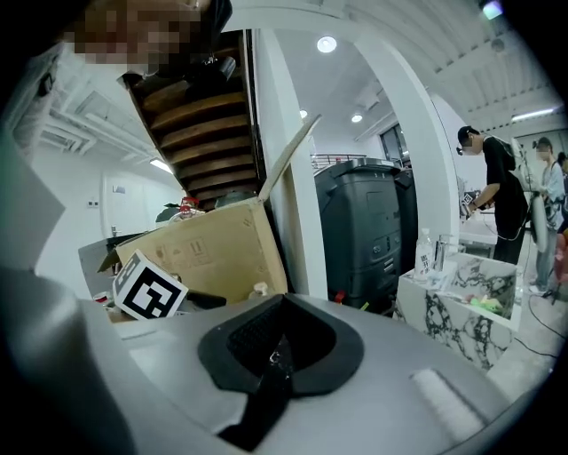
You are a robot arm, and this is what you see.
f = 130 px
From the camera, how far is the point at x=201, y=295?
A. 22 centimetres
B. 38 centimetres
A

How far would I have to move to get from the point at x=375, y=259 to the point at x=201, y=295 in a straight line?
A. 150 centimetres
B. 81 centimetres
B

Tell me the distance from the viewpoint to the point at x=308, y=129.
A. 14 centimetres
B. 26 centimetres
B

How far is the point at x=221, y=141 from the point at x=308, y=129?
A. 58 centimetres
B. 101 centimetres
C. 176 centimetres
C

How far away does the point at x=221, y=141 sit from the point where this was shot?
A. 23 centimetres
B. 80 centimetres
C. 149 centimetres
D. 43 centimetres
C

